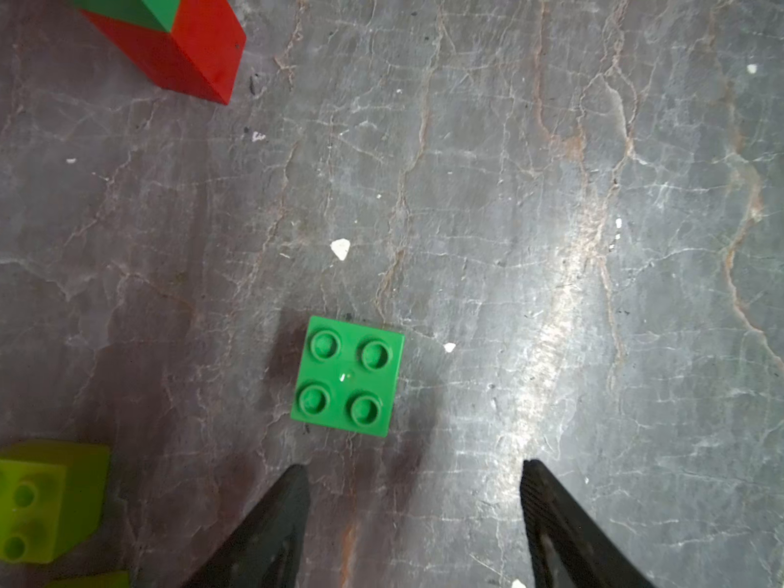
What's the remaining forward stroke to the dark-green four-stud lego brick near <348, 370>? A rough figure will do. 2 cm or so.
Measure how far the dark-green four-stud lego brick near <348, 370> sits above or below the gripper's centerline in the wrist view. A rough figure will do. About 2 cm up.
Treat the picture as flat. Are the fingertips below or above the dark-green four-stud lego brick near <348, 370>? In the picture, the fingertips are below the dark-green four-stud lego brick near <348, 370>.
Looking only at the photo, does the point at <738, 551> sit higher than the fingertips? Nope.
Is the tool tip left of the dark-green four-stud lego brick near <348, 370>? Nope.
